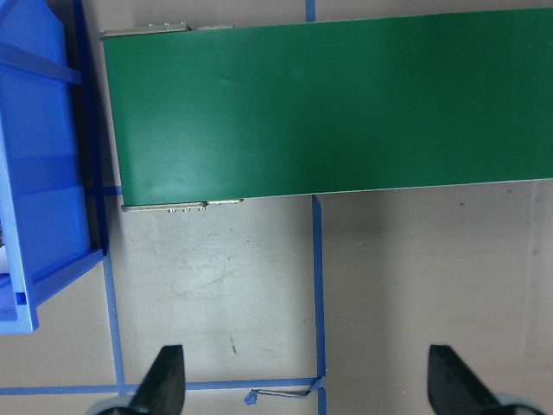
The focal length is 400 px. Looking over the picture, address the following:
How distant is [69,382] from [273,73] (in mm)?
427

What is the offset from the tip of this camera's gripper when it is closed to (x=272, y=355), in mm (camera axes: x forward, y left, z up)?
(311, 20, -115)

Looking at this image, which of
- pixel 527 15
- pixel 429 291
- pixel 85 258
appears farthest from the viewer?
pixel 429 291

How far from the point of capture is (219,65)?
0.35 m

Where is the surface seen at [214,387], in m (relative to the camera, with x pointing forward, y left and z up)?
(0.478, 0.076, -0.213)

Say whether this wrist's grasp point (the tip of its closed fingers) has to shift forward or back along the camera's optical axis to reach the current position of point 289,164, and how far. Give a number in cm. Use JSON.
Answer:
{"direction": "forward", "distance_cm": 20.6}

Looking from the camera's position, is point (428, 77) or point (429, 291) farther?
point (429, 291)

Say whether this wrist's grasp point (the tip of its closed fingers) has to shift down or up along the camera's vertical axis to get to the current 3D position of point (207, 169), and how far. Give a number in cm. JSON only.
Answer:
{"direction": "up", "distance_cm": 9.3}

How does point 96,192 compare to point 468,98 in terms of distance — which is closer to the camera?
point 468,98

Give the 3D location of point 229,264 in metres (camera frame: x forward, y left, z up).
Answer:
(0.454, 0.056, -0.062)

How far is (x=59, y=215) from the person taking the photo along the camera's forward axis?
15.12 inches

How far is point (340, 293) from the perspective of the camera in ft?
1.50

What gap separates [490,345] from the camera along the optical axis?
468 millimetres

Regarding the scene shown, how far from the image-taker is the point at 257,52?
0.35 meters

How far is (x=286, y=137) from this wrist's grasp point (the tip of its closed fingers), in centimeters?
23.8

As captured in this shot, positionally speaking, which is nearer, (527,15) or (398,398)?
(527,15)

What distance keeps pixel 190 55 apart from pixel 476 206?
33.6cm

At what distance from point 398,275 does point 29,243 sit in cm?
36.8

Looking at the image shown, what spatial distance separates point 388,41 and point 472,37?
73 millimetres

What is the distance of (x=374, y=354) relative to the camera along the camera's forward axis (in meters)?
0.47

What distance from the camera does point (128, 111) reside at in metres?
0.36

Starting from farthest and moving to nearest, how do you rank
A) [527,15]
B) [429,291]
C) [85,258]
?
1. [429,291]
2. [85,258]
3. [527,15]

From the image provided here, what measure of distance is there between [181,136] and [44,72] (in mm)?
132

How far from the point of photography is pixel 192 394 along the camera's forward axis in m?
0.48

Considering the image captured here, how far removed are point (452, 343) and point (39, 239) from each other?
0.45 metres

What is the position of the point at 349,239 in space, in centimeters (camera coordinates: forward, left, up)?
(44.8, -7.9, -3.3)

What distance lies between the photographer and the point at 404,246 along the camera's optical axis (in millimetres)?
450
